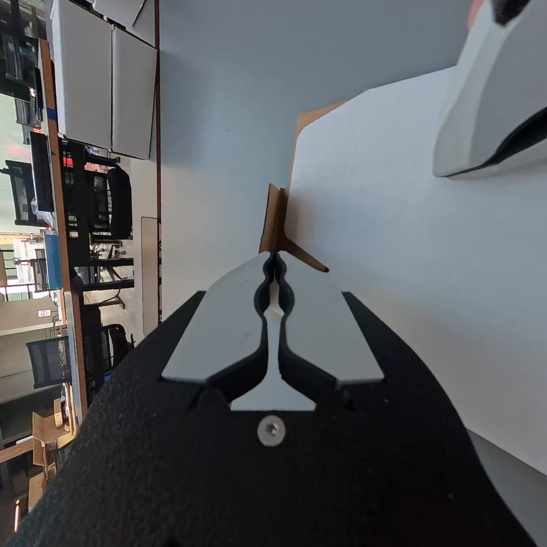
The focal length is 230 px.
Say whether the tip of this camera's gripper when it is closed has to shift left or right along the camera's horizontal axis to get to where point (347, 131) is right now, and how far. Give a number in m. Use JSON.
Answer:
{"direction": "right", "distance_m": 0.046}

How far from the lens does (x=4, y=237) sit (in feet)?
14.212

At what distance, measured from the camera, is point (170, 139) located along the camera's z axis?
0.328 m

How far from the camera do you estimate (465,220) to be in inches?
4.09

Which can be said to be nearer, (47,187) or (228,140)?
(228,140)

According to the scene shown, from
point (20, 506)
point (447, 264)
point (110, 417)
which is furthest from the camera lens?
point (20, 506)

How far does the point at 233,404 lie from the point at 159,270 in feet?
0.880

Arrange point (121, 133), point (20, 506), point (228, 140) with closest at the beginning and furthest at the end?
point (228, 140)
point (121, 133)
point (20, 506)

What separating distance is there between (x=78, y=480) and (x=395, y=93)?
0.608 feet

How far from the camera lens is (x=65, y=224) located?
1.240 meters

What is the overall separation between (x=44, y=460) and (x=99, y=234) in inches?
159.41

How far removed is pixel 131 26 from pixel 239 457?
24.95 inches

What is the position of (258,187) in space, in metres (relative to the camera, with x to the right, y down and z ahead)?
(-0.013, -0.076, 0.203)

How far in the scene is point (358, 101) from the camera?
135 millimetres

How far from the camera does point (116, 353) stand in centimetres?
200.4

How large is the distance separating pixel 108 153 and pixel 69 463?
4.846 metres

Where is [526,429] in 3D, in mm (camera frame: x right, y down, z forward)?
(105, 64, 95)

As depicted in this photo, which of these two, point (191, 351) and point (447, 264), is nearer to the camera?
point (191, 351)

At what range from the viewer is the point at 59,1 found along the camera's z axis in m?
0.269

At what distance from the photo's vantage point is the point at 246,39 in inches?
7.82

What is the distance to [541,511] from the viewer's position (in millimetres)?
94

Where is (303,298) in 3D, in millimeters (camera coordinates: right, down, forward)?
(12, 10, 91)

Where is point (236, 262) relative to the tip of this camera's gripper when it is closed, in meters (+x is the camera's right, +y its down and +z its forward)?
(-0.037, -0.001, 0.091)

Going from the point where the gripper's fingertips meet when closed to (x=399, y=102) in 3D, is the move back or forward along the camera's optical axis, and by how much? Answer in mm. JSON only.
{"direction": "back", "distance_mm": 24}

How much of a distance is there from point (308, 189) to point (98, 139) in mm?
363

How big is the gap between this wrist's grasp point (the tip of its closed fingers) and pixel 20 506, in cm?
838.7

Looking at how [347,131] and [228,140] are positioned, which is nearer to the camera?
[347,131]
